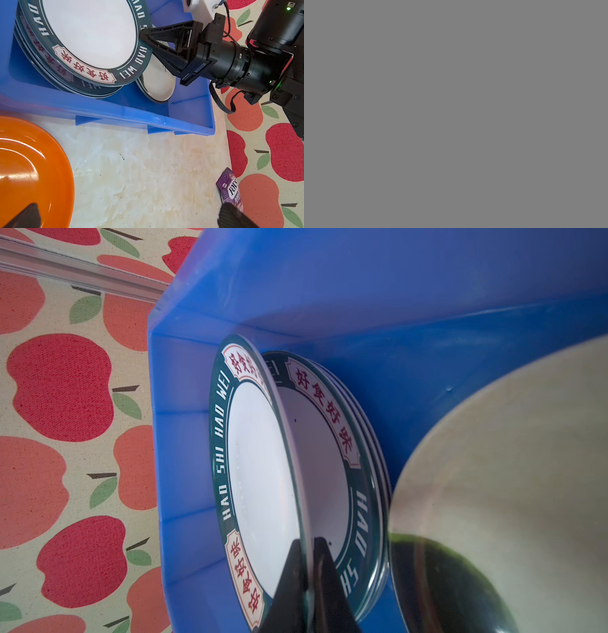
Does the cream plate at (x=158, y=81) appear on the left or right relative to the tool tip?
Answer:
right
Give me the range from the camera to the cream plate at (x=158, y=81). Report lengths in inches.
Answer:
approximately 15.2 inches
